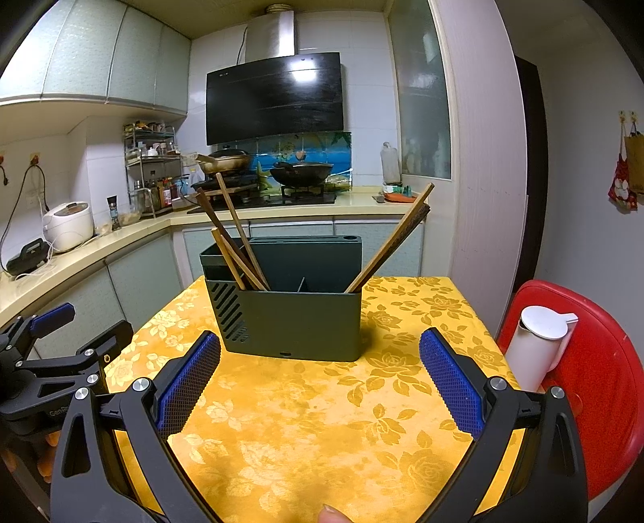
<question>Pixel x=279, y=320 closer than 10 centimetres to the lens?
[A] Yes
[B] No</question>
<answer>B</answer>
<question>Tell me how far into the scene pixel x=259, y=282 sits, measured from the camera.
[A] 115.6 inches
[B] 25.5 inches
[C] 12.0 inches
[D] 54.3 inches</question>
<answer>C</answer>
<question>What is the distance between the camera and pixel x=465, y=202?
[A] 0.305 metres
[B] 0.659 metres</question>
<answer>B</answer>
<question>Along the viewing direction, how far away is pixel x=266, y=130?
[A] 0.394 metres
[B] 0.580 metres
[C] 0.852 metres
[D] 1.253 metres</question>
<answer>D</answer>
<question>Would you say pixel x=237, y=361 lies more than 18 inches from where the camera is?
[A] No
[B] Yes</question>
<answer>A</answer>
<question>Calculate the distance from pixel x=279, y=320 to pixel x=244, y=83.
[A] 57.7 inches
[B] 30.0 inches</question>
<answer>A</answer>
